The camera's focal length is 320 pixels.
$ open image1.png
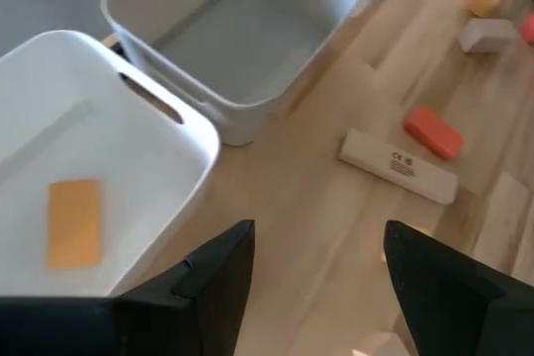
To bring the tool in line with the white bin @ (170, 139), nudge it left.
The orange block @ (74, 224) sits 7.8 inches from the gripper's fingertips.
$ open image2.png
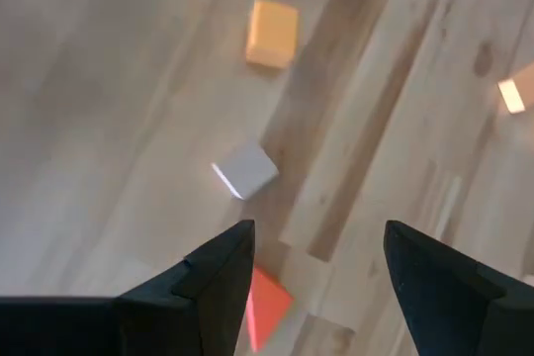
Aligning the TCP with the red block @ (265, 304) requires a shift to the left.
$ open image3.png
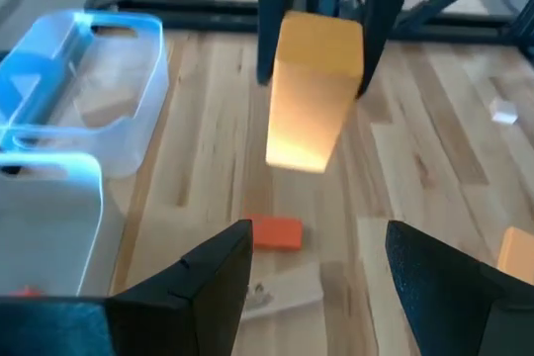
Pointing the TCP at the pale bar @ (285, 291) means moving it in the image down.
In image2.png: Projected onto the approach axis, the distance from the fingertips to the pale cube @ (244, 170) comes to 3.5 inches.
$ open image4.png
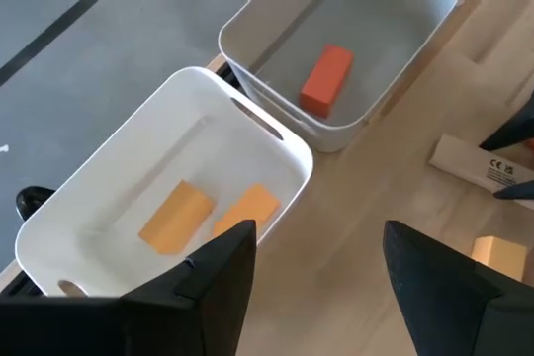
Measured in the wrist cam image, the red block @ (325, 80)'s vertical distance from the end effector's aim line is 1.6 inches up.
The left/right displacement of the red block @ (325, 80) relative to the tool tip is 0.7 inches to the right.
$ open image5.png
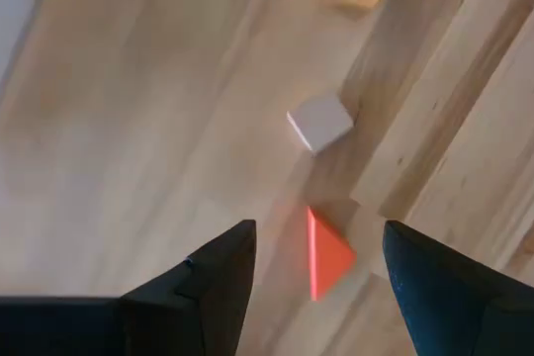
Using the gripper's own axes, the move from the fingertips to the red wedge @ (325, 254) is 0.3 inches to the right, 2.4 inches down and 3.2 inches forward.
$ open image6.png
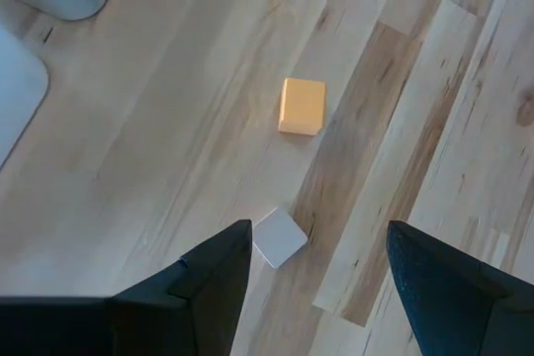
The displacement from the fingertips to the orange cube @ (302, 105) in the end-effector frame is 0.3 inches to the left, 1.2 inches up and 4.9 inches forward.
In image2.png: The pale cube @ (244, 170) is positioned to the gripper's left.
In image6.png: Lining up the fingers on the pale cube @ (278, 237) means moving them 0.9 inches to the left and 1.9 inches down.
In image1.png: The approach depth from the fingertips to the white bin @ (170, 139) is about 6.4 inches.
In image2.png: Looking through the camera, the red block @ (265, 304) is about 7.9 inches away.
